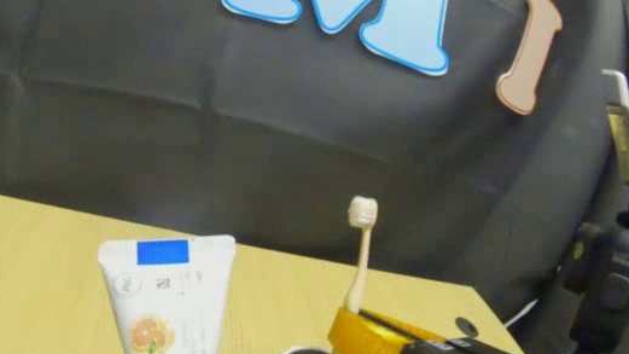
Question: Tell me the distance from the viewpoint to pixel <1, 114>.
Answer: Approximately 51.1cm

Question: Find the depth of pixel <316, 53>.
Answer: Approximately 64.5cm

Question: Give me the depth of pixel <73, 17>.
Answer: Approximately 50.3cm

Question: camera to pixel <328, 82> distance pls
Answer: Approximately 66.7cm

Question: In the actual world, pixel <1, 114> is how far from pixel <328, 82>?
Answer: Approximately 58.5cm

Question: What's the distance from my viewpoint to pixel <11, 179>?
Answer: Approximately 55.5cm

